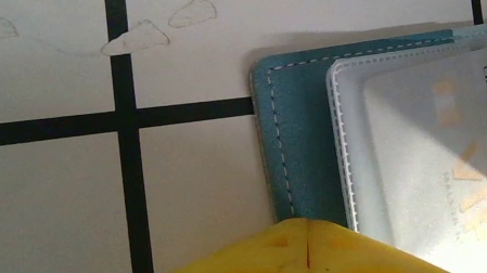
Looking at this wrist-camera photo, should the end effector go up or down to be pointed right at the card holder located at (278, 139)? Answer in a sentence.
It has to go up to point at the card holder located at (278, 139).
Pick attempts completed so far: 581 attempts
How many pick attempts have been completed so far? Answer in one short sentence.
So far, 581 pick attempts have been completed.
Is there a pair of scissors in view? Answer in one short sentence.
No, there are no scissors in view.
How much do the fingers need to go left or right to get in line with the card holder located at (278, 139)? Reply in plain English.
Roughly 0.6 cm to the left for the card holder located at (278, 139).
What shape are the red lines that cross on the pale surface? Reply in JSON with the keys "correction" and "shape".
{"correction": "The lines are black, not red.", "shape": "a cross"}
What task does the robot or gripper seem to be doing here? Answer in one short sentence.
It seems to be reaching toward a teal holder with a clear pocket, perhaps to pick it up or handle it.
